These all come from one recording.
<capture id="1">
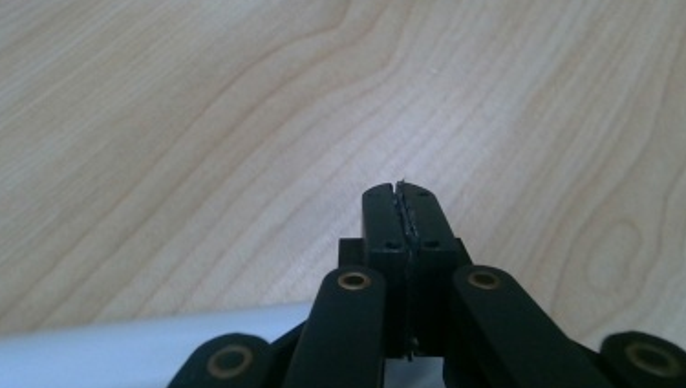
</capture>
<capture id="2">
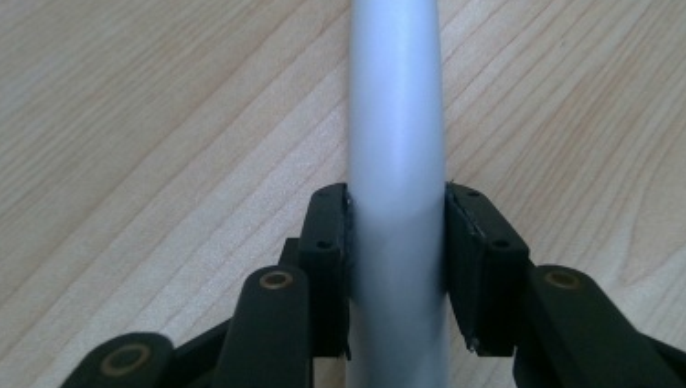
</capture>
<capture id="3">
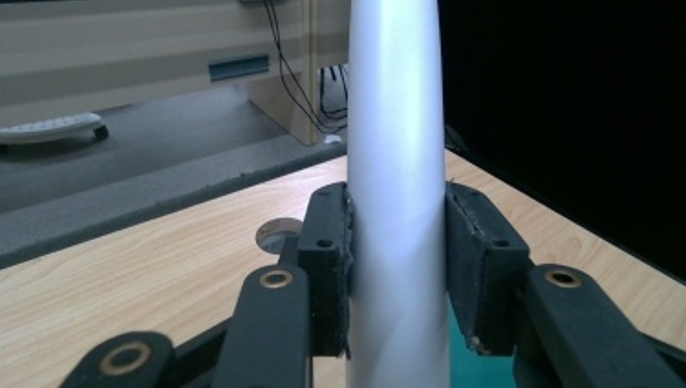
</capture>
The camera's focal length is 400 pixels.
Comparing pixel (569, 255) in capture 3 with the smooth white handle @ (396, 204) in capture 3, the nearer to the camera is the smooth white handle @ (396, 204) in capture 3.
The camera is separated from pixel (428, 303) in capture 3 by 9 cm.
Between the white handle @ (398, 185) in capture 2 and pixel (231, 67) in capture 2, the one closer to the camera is the white handle @ (398, 185) in capture 2.
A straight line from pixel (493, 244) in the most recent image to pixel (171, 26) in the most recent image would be 128 cm long.
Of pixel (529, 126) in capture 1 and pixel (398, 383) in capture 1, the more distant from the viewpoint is pixel (529, 126) in capture 1.
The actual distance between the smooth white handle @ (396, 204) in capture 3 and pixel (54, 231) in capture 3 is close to 140 cm.
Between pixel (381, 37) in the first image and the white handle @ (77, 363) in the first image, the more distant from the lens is pixel (381, 37) in the first image.
